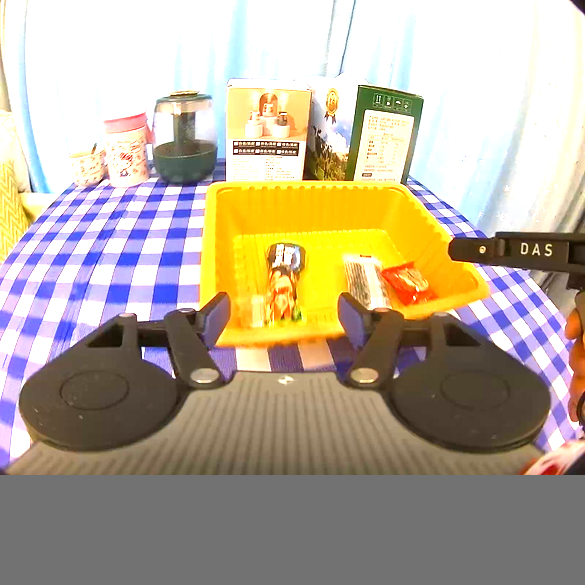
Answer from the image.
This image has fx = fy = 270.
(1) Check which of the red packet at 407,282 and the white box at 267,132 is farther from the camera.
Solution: The white box.
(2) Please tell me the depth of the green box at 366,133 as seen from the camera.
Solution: Around 365 mm.
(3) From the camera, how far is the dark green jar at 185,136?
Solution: Around 438 mm.
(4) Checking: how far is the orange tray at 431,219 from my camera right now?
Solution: Around 307 mm.
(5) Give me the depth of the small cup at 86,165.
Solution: Around 421 mm.
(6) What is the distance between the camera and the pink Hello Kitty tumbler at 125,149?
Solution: Around 425 mm.
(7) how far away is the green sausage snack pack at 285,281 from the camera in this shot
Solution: Around 261 mm.
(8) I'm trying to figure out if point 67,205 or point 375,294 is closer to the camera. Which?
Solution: Point 375,294.
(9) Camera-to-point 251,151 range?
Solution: Around 436 mm.
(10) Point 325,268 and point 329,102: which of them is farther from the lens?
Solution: Point 329,102.
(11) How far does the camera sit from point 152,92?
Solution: Around 643 mm.
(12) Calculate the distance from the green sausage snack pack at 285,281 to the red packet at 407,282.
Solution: Around 131 mm.
